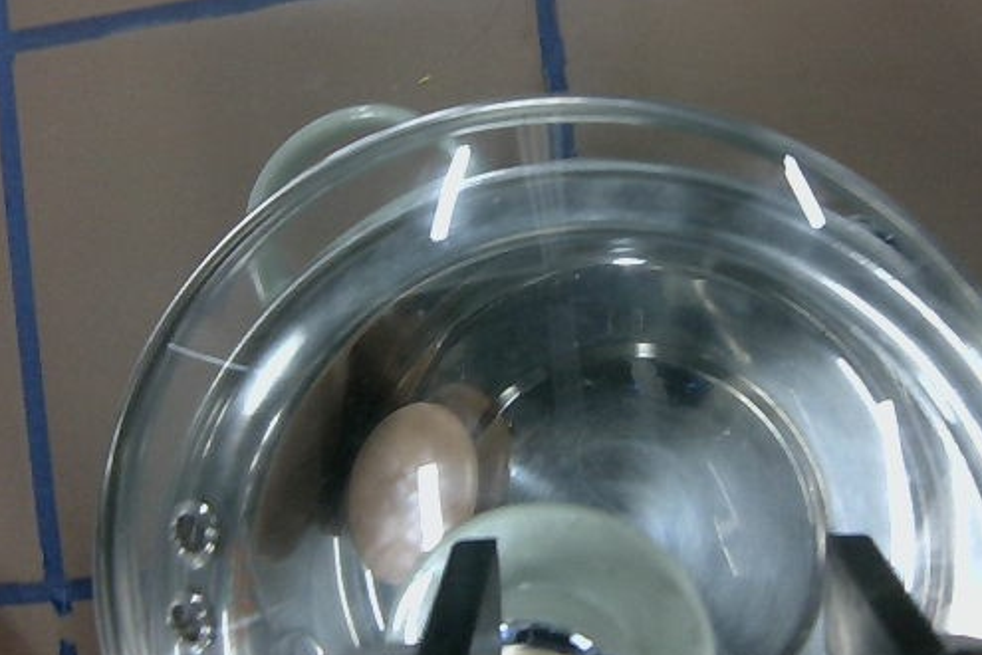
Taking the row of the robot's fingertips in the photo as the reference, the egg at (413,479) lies above it.
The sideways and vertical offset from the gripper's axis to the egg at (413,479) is 7 centimetres to the left and 3 centimetres down.
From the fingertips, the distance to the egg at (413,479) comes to 15 centimetres.
